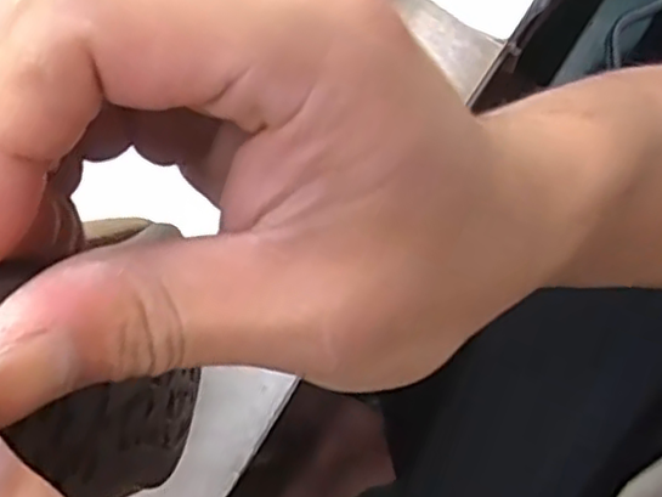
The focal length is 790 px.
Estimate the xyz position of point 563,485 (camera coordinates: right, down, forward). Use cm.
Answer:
(12.5, 12.4, 45.4)

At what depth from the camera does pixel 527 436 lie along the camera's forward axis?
1.535ft

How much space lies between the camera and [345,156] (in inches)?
5.25

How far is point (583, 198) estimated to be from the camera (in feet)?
0.65

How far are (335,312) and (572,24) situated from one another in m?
1.26

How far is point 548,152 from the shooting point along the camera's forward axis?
199 millimetres

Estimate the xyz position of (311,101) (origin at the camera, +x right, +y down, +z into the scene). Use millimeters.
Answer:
(-3, -25, 128)

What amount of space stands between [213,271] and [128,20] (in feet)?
0.16

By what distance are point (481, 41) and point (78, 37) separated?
0.34 metres

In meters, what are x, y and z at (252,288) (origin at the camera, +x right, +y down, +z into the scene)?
(-0.014, 0.006, 0.140)

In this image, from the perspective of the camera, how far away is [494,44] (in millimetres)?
417

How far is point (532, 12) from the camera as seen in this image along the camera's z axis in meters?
0.44

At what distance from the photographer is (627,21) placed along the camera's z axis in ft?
4.00

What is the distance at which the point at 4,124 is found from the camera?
11.6 cm

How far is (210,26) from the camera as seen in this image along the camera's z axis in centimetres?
11.9
